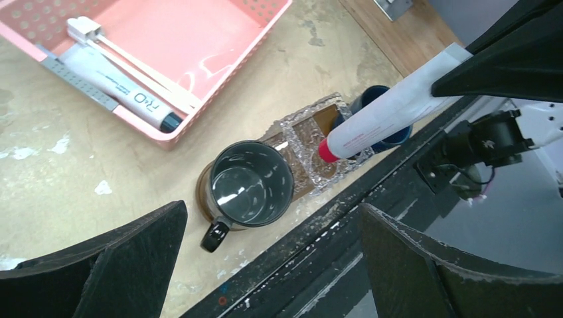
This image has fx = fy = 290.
<question>Determine which is closer to the fingertips between the tube at pixel (x=407, y=103) and the red cap at pixel (x=325, y=155).</question>
<answer>the tube</answer>
<question>Determine which is closer to the fingertips between the black cap at pixel (x=170, y=122) and the pink basket at pixel (x=194, y=38).</question>
<answer>the black cap</answer>
